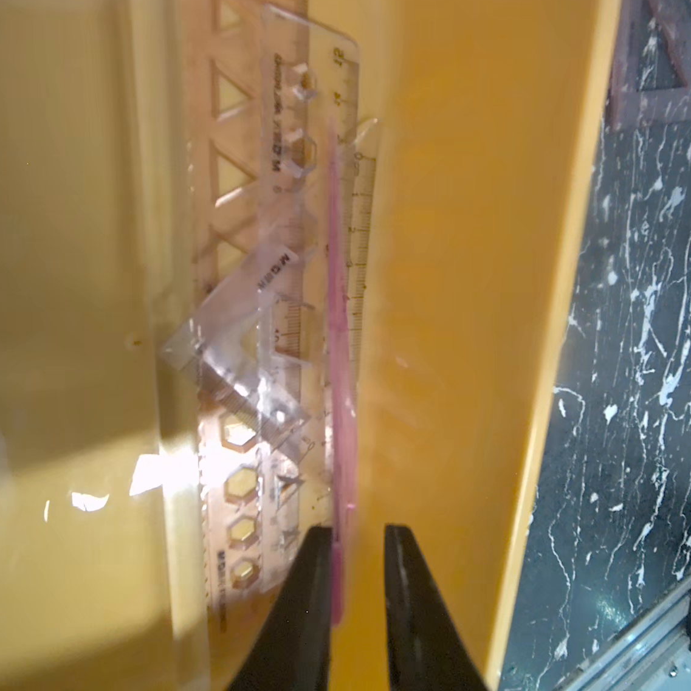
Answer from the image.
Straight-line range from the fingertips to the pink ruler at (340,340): 5.6 cm.
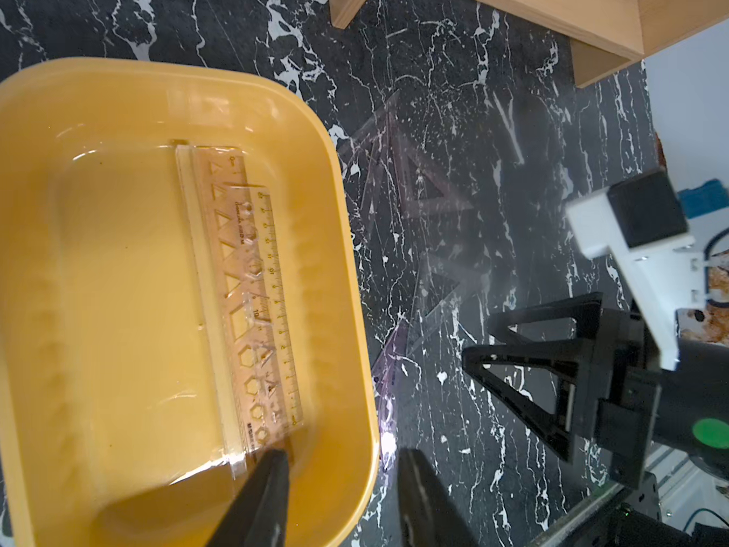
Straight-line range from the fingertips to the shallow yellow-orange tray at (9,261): 17.0 cm.
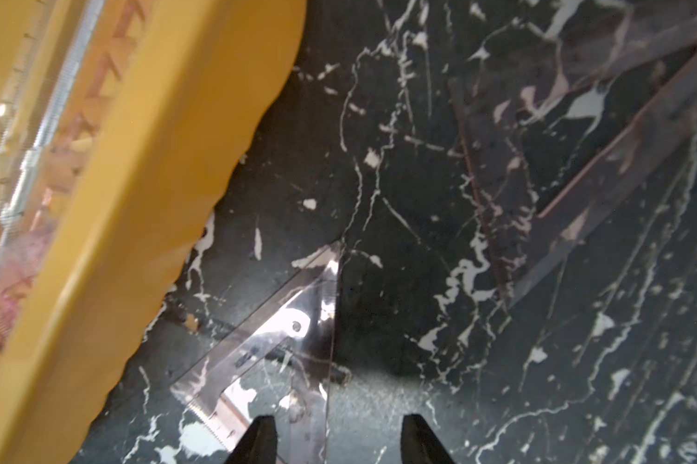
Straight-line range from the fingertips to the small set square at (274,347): 3.8 cm.
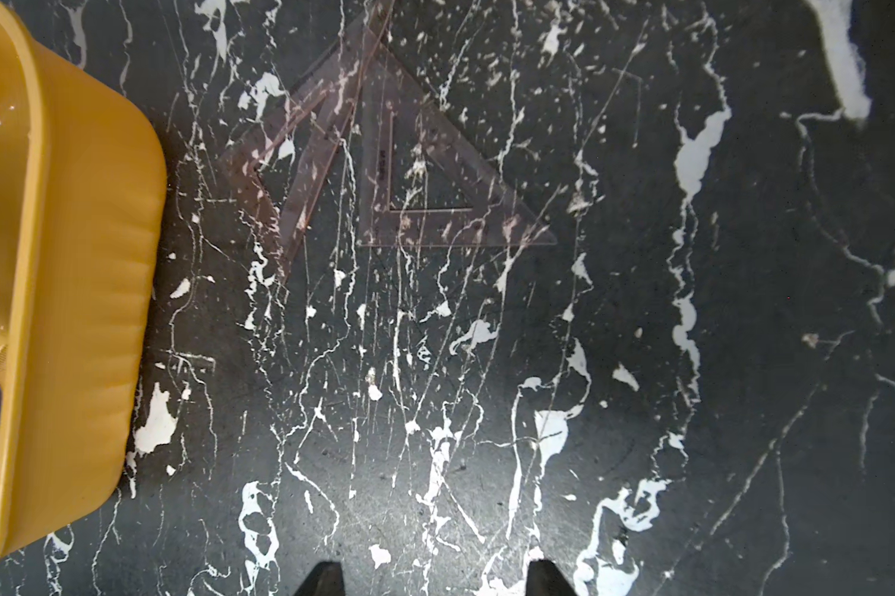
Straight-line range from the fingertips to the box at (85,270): 20.2 cm.
